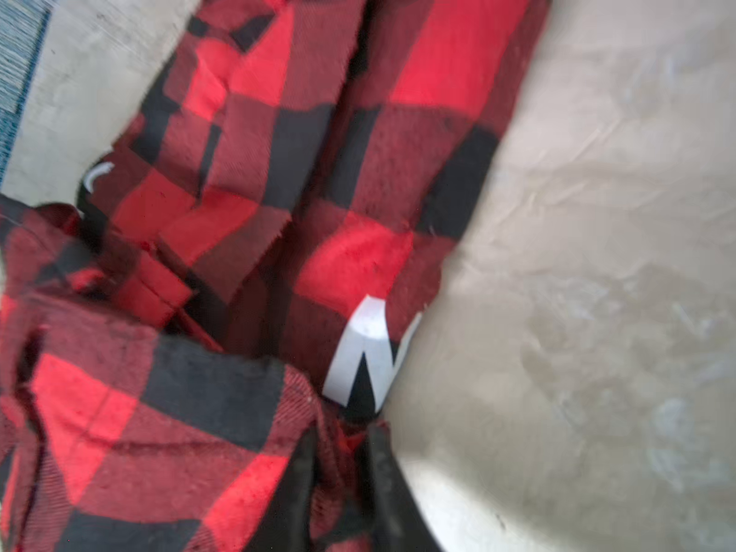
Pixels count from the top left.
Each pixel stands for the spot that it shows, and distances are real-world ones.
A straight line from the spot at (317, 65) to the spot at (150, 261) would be 9.4 centimeters long.
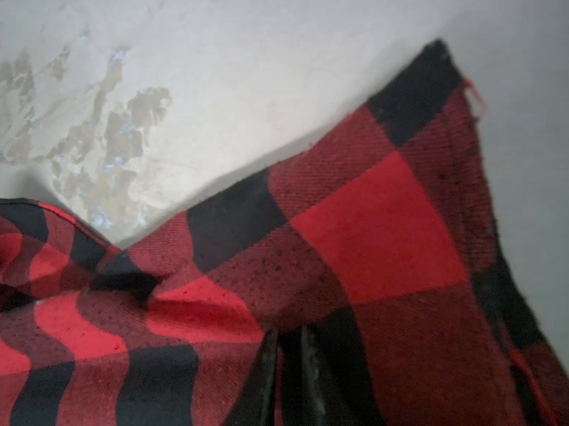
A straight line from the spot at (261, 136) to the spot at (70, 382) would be 16.9 centimeters long.
